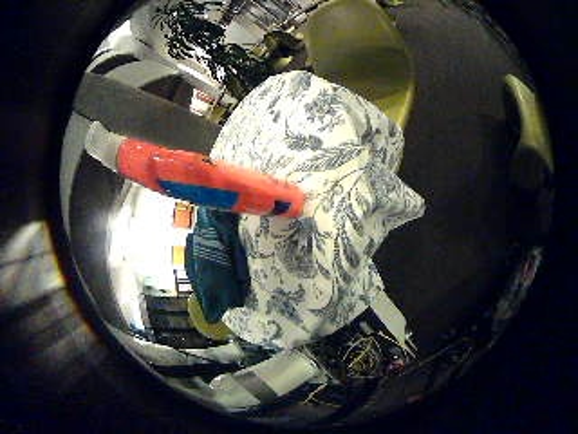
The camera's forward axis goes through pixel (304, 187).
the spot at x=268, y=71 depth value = 1312 mm
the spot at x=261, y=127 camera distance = 336 mm
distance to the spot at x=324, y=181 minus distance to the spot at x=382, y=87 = -283 mm
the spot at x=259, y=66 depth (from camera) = 1222 mm
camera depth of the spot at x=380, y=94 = 484 mm
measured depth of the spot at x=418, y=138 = 736 mm
